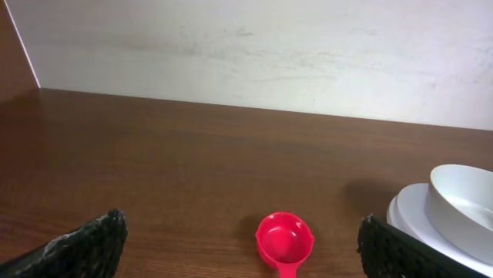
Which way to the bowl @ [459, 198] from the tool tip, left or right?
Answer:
right
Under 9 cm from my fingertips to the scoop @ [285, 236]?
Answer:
no
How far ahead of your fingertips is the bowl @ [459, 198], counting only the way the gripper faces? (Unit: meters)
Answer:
0.176
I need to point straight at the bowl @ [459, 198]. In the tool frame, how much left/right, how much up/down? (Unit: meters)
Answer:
0.266 to the right, 0.130 down
